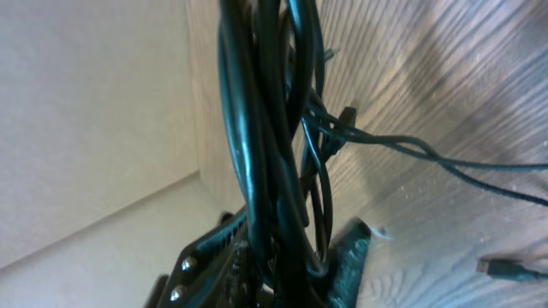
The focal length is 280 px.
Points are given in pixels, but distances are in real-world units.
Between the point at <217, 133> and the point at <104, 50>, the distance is 11.0 in.
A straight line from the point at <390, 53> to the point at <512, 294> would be 9.8 in long.
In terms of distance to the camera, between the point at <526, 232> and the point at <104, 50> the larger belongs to the point at <104, 50>.
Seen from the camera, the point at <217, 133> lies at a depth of 25.9 in.
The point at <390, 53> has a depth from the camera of 9.3 in.
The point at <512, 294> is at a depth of 10.1 in.
